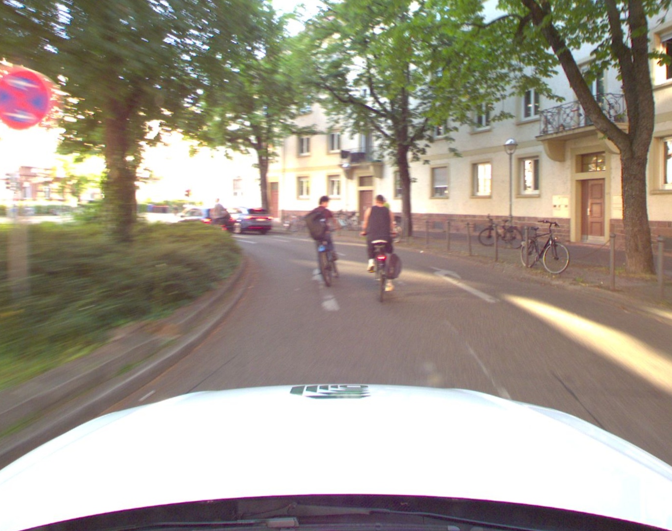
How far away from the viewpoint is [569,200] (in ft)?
57.4

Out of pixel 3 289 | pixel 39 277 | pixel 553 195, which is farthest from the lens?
pixel 553 195

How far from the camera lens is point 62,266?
18.1 feet

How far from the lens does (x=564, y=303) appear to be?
772 cm

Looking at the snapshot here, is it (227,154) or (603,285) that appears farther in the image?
(227,154)

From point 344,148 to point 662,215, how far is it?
66.5 feet

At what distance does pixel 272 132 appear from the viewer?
31.1m

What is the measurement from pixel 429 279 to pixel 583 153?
10.6 meters

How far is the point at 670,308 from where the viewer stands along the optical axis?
7.18 meters

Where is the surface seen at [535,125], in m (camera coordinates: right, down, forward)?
(7.97, -5.56, 18.79)

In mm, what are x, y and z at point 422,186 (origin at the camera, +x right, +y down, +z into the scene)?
(4719, -4270, 25884)

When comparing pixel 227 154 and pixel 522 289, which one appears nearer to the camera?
pixel 522 289

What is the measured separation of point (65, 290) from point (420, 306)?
473cm

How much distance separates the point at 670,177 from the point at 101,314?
17.8 meters

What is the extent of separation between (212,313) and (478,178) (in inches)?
750

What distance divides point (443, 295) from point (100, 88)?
6.33m

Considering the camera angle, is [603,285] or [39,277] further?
[603,285]

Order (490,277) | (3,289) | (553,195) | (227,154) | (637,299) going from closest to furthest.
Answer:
1. (3,289)
2. (637,299)
3. (490,277)
4. (553,195)
5. (227,154)

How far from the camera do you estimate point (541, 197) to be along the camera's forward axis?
1883cm

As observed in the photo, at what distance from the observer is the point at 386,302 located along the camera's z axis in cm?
778

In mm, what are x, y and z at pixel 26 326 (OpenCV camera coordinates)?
(-2756, 522, 4287)

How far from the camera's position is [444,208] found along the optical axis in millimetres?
24585

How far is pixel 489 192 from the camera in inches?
864
